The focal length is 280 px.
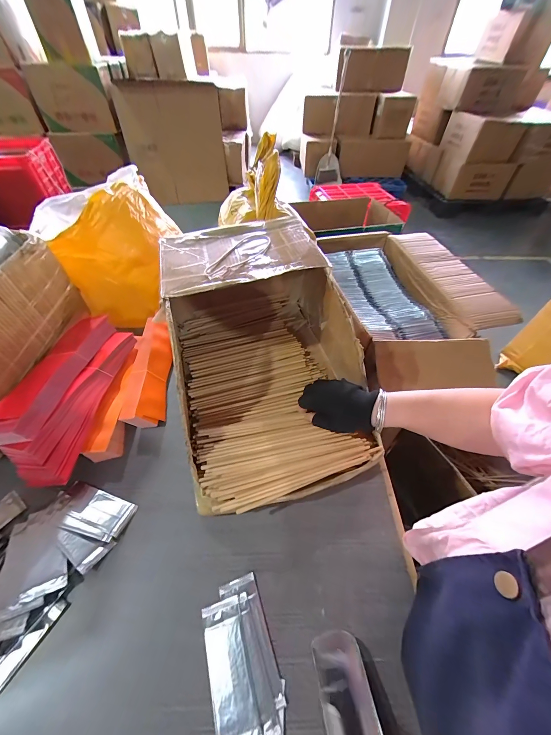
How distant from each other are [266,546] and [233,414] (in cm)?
20.5

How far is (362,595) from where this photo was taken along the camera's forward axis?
365 mm

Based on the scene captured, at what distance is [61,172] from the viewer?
1.765 meters

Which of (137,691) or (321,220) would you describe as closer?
(137,691)

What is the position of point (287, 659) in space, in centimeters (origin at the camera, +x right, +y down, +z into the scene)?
(1.5, 34.7, 32.8)

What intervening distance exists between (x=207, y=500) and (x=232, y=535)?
6.9 centimetres

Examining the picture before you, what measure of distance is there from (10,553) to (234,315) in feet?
1.838

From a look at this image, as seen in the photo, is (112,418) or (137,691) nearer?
(137,691)

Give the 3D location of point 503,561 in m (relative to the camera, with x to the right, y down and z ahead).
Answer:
(0.169, 0.144, 0.205)

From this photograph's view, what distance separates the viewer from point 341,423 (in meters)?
0.423

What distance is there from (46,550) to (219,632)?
10.21 inches

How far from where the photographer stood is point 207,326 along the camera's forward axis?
672 mm

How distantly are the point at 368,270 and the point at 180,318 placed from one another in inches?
25.75

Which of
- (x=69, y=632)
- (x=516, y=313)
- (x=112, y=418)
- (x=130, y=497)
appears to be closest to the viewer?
(x=69, y=632)

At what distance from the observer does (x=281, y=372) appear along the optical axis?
1.848 feet

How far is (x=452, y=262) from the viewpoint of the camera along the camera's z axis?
2.660 feet

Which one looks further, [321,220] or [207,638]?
[321,220]

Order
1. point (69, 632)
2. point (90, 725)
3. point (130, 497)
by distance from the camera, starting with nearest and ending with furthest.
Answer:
point (90, 725)
point (69, 632)
point (130, 497)

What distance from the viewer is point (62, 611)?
1.143 feet

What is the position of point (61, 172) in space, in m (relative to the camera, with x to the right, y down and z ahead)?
(-1.371, -1.249, 1.765)

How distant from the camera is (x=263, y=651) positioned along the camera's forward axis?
0.329 metres

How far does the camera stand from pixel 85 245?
67.3cm

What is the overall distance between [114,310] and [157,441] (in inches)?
20.37
